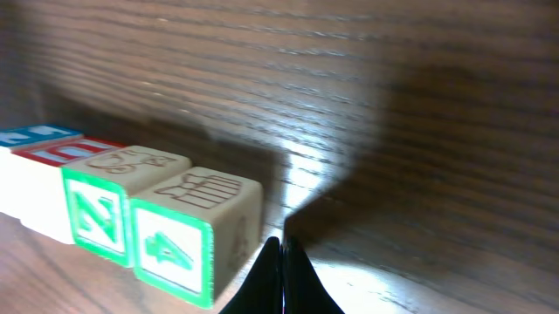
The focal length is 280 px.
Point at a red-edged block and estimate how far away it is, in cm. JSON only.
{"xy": [41, 208], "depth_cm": 10.2}
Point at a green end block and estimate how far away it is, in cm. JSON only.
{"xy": [171, 235], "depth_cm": 8.0}
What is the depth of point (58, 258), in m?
0.169
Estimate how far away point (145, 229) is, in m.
0.083
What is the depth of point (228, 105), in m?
0.095
